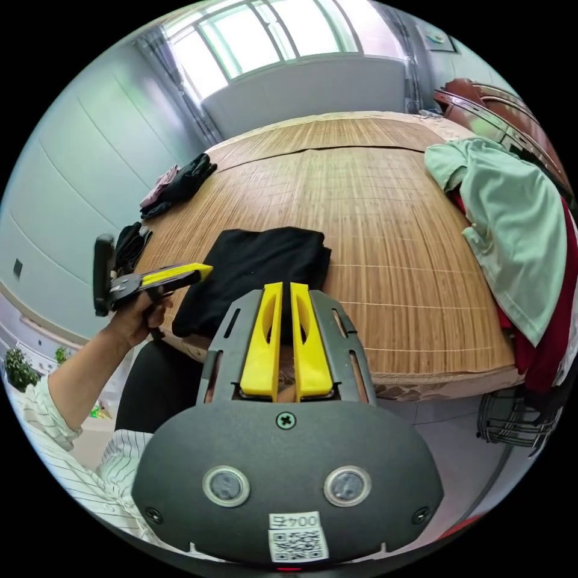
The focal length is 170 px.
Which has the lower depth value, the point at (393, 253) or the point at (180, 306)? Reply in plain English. Of the point at (393, 253) and the point at (180, 306), the camera is closer to the point at (393, 253).
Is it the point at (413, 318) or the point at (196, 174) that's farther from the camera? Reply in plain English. In terms of distance to the camera, between the point at (413, 318) and the point at (196, 174) the larger belongs to the point at (196, 174).
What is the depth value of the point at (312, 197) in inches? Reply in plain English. The point at (312, 197) appears at a camera distance of 20.9in.
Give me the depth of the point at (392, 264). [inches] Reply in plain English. The point at (392, 264) appears at a camera distance of 13.7in.
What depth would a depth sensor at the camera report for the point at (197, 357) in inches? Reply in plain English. The estimated depth of the point at (197, 357) from the camera is 18.3in.
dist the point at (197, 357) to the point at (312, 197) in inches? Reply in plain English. Measured in 3D, the distance from the point at (197, 357) to the point at (312, 197) is 25.8in.
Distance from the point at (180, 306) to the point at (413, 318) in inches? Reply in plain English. Taking depth into account, the point at (413, 318) and the point at (180, 306) are 23.5in apart.
